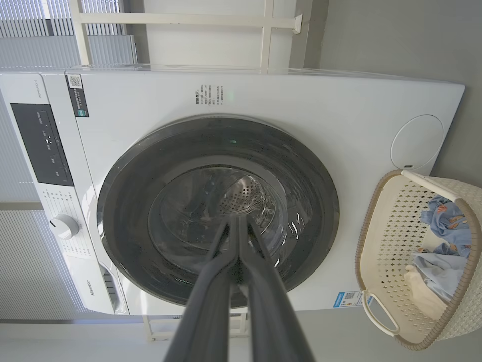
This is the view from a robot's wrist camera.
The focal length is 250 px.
hey, in this photo is the clothes at (x=442, y=271) on the left or right side of the washing machine at (x=311, y=105)? Right.
Going by the photo, to move the dial to where the clothes at (x=442, y=271) is, would you go right or left? Right.
Is the dial wider than 9 centimetres across? No.
Relative to where the clothes at (x=442, y=271) is in the frame, is the washing machine at (x=311, y=105) up or down? Up.
Assuming the dial stays put, should the washing machine at (x=311, y=105) be carried down or up in the picture to reach it? Down.
